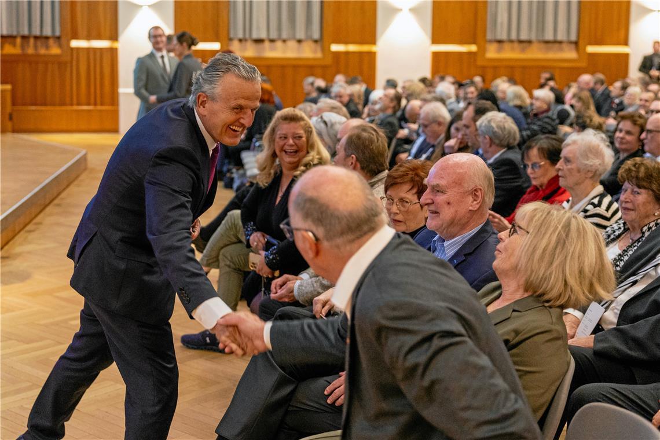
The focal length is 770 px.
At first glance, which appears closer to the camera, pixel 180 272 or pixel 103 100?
pixel 180 272

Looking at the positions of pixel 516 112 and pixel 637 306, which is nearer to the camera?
pixel 637 306

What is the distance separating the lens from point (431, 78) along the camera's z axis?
15.9 meters

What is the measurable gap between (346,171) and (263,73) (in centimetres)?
1468

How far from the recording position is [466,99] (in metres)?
10.3

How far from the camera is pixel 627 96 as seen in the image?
964cm

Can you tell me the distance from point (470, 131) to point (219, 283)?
2201 millimetres

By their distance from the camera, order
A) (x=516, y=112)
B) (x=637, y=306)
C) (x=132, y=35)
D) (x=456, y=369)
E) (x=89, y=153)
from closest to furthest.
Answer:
(x=456, y=369), (x=637, y=306), (x=516, y=112), (x=89, y=153), (x=132, y=35)

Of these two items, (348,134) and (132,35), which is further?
(132,35)

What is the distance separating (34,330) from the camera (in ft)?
14.1

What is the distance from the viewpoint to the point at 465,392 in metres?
1.35

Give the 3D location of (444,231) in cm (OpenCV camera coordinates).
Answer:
(41, 4, 279)

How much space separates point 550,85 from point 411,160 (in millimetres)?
10253

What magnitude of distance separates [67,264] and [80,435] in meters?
3.02

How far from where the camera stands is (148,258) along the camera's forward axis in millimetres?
2439

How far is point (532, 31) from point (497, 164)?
12124 millimetres

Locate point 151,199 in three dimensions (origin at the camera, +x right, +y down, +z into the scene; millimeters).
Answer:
(-522, -60, 2264)

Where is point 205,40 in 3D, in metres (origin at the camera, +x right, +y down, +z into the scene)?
(-2.50, -3.59, 15.45)

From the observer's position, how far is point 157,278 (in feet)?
8.09

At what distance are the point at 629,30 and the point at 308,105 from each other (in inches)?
454

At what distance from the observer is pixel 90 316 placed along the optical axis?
2631mm

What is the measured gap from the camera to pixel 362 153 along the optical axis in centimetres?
371

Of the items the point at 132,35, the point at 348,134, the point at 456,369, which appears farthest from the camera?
the point at 132,35
